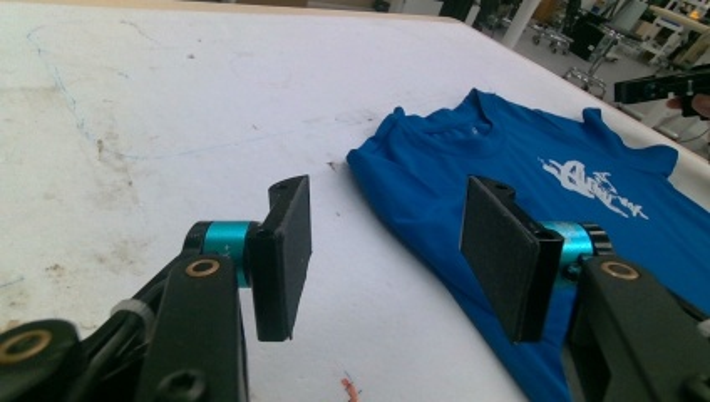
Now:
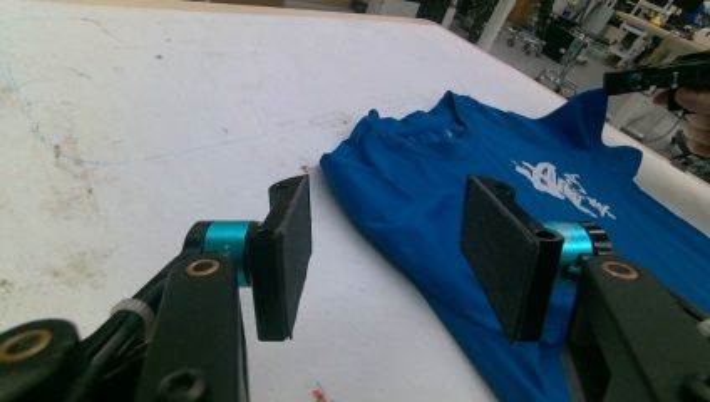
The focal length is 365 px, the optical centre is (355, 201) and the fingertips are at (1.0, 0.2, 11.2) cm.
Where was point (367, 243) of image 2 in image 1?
[394, 238]
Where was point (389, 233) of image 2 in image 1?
[415, 229]
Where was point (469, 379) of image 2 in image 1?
[494, 372]
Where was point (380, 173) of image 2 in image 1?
[406, 169]
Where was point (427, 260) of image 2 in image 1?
[454, 255]
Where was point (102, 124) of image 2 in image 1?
[140, 121]
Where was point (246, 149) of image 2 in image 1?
[275, 146]
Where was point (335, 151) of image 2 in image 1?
[361, 148]
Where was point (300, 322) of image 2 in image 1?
[328, 314]
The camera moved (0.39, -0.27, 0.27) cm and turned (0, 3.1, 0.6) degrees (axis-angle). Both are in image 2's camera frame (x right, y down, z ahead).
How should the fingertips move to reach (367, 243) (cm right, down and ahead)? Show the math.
Same point in image 1: (394, 238)
Lens distortion: small
Without the rotation = (394, 238) rotated by (0, -3.1, -0.6) degrees = (375, 238)
Disparity in x = 375 - 367 = 8 px, too small to triangulate
Depth: about 20.1 cm
Right of the camera = (x - centre x) * depth / focal length = (367 - 355) * 20.1 / 365 = 0.7 cm
Down from the camera = (y - centre y) * depth / focal length = (243 - 201) * 20.1 / 365 = 2.3 cm
Offset = (right, down, depth) - fingertips = (0.7, 2.3, 20.1) - (1.0, 0.2, 11.2) = (-0.3, 2.1, 8.9) cm
Between the fingers? no
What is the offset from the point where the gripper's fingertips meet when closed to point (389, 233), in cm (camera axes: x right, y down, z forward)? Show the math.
Same point in image 1: (415, 229)
Lens distortion: small
Without the rotation = (415, 229) rotated by (0, -3.1, -0.6) degrees = (395, 228)
Disparity in x = 395 - 389 = 6 px, too small to triangulate
Depth: about 19.1 cm
Right of the camera = (x - centre x) * depth / focal length = (389 - 355) * 19.1 / 365 = 1.8 cm
Down from the camera = (y - centre y) * depth / focal length = (233 - 201) * 19.1 / 365 = 1.7 cm
Offset = (right, down, depth) - fingertips = (1.8, 1.7, 19.1) - (1.0, 0.2, 11.2) = (0.8, 1.5, 7.9) cm
Between the fingers? no
